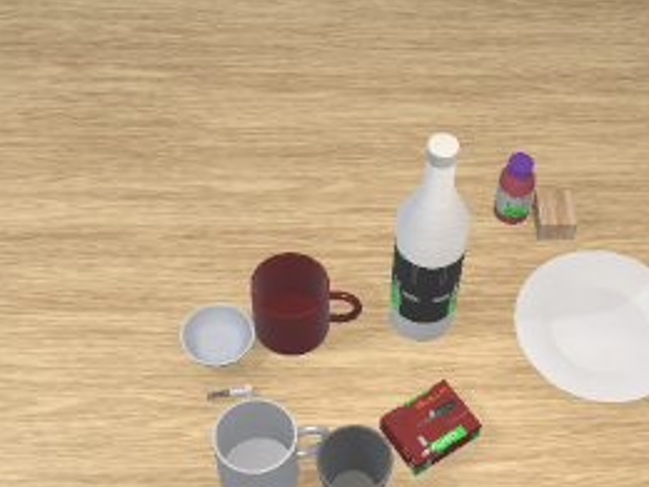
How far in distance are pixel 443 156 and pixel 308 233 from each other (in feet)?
1.16

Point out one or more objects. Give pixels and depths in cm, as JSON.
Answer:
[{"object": "bottle", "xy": [430, 248], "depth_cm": 120.2}, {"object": "block", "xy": [555, 213], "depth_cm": 142.0}, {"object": "box", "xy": [430, 428], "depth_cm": 125.5}]

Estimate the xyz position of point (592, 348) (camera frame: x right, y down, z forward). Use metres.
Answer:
(0.310, 0.120, 1.342)

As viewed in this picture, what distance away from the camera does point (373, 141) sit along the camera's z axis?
152.6cm

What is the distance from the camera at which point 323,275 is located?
4.323 feet

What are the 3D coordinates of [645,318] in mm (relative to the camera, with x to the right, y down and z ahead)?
(379, 87, 1366)

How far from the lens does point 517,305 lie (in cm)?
136.2

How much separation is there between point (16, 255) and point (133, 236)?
13.4 centimetres

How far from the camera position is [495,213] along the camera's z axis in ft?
4.77

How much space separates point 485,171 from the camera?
1.50 metres

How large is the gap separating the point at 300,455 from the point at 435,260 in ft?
0.82

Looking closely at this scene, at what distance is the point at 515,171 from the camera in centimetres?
138.1

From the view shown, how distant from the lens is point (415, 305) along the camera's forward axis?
1.29 meters

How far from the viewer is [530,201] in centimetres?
142.9

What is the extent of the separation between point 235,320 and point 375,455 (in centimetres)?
24.3
